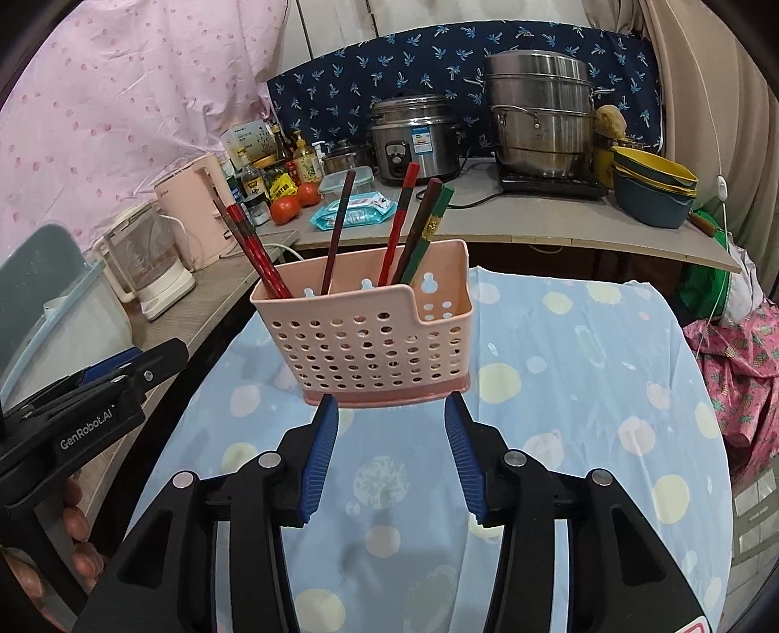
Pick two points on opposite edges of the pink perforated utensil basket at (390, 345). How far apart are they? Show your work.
Physical span: about 17.5 cm
Edges: (274, 340), (472, 316)
Span in pixels = sqrt((472 - 274)^2 + (340 - 316)^2) = 199 px
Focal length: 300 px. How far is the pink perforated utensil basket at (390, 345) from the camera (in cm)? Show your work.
Depth = focal length * physical span / span in pixels = 300 * 17.5 / 199 = 26.4 cm
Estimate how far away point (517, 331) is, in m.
0.35
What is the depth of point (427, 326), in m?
0.24
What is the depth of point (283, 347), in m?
0.27
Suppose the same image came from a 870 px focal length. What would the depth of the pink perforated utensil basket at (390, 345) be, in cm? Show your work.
Depth = focal length * physical span / span in pixels = 870 * 17.5 / 199 = 76.5 cm
